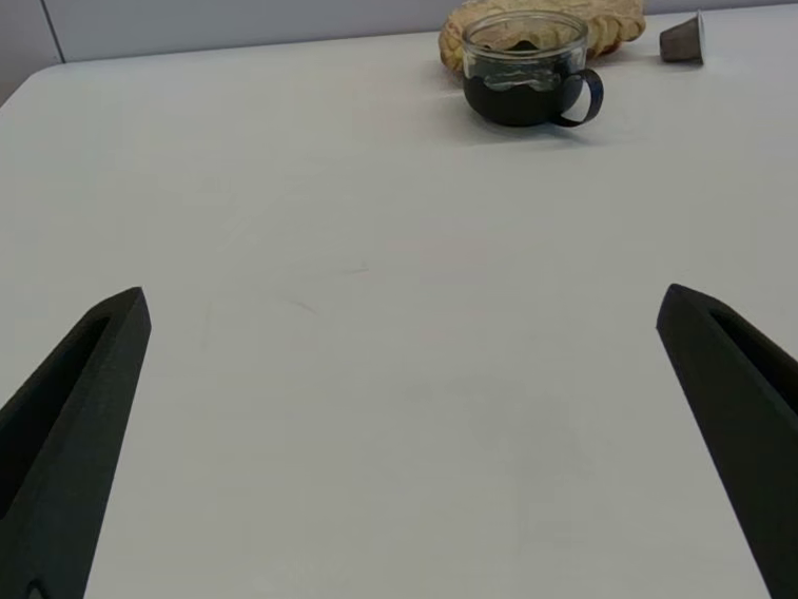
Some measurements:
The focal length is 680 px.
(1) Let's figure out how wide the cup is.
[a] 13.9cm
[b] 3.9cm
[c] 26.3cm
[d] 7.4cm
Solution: d
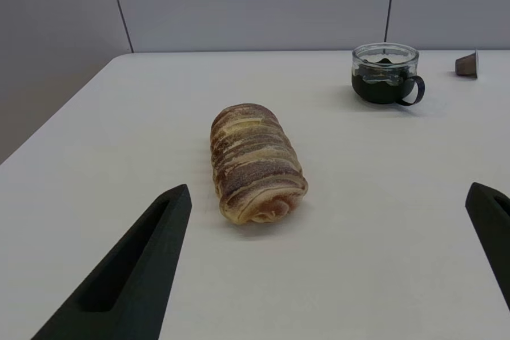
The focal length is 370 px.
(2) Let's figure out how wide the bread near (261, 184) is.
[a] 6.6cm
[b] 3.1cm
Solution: a
